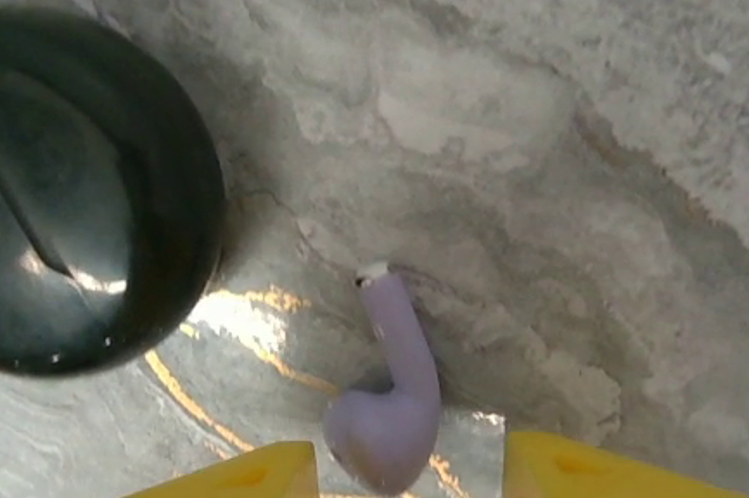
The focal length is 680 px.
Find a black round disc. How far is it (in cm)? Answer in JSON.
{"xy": [37, 197], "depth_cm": 7.9}
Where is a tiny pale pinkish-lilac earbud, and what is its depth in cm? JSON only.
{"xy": [383, 434], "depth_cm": 9.2}
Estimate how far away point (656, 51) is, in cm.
8.2
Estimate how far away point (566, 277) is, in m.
0.092
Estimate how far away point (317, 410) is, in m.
0.104
